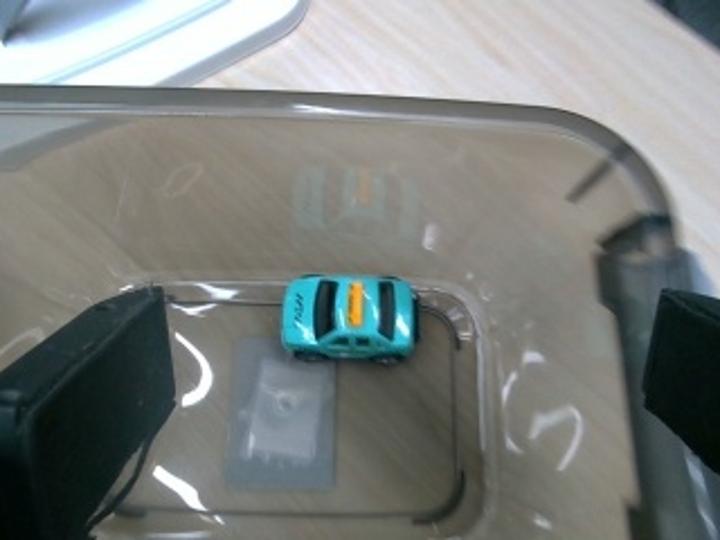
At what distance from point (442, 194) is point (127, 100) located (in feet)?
0.349

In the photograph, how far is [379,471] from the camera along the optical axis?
232mm

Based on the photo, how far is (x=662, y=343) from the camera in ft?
0.266

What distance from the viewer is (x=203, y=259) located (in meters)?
0.241

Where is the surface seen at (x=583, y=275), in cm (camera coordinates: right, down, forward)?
(7.8, 0.2, 17.1)

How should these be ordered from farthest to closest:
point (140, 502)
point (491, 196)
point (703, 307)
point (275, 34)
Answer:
point (275, 34), point (140, 502), point (491, 196), point (703, 307)

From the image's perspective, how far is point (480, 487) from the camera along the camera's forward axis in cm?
23.1

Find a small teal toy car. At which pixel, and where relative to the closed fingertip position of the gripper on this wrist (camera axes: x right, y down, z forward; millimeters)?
[349,316], offset (-14, 14, 104)

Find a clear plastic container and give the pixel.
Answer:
(606, 169)

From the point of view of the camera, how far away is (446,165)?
0.527 feet

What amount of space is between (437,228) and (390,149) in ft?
0.192

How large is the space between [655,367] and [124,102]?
0.148 metres

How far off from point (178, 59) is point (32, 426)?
0.290 meters

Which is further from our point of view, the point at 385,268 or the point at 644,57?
the point at 644,57

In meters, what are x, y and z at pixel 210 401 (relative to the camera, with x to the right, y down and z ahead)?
(-0.073, 0.064, 0.238)

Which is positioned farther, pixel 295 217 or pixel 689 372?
pixel 295 217

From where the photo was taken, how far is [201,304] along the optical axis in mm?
252

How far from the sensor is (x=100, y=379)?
65 mm

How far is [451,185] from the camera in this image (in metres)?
0.172
